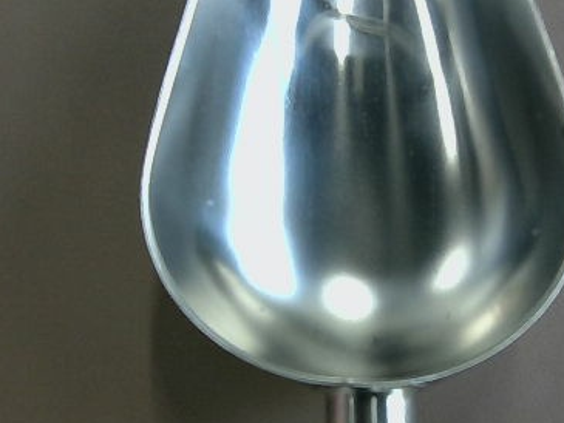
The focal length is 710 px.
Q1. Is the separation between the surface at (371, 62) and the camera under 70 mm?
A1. No.

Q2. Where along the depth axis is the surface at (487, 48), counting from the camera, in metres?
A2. About 0.167 m.

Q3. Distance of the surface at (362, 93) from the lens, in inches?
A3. About 6.6 in.

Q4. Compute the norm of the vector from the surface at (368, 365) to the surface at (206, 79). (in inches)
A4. About 2.7 in.

